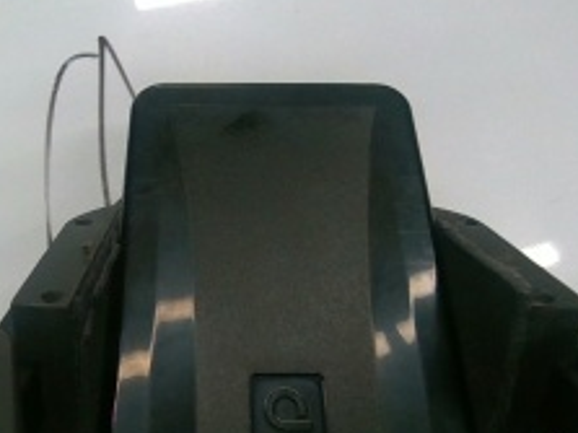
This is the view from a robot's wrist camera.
In this picture, how far from the camera is the black whiteboard eraser at (270, 320) in centimeters? Reply in plain English.
The black whiteboard eraser at (270, 320) sits about 8.1 centimeters away.
Given 3 centimeters, is the spot at pixel (136, 400) nearer the camera than that?
no
At what distance from the camera does the spot at pixel (252, 50) appear in centimeters? Reply in plain English.
Around 15.6 centimeters.
Say whether the spot at pixel (283, 366) sits closer to the lens than the spot at pixel (478, 63) does.
yes
Find the distance between the spot at pixel (154, 60) and the camera. Report lengths in centimeters. Reply in plain English.
Looks like 15.1 centimeters.
What distance separates the spot at pixel (154, 60) from the spot at pixel (413, 333) in centimeters? Reply in plain English.
It's about 10.5 centimeters.
